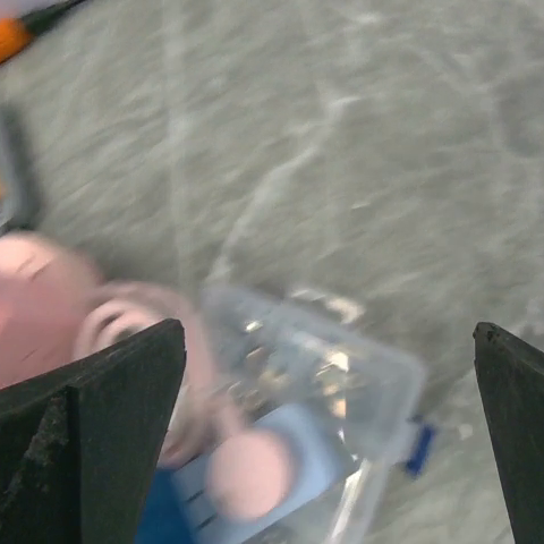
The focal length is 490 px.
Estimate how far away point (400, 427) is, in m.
0.286
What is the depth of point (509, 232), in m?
0.301
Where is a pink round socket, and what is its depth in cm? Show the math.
Location: (251, 464)
Opposite edges: (206, 475), (292, 475)
Apparent size = 292 - 206 = 86 px
True size ~ 4.0 cm
Distance = focal length * true size / apparent size = 490 * 4.0 / 86 = 22.8 cm
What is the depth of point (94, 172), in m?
0.375
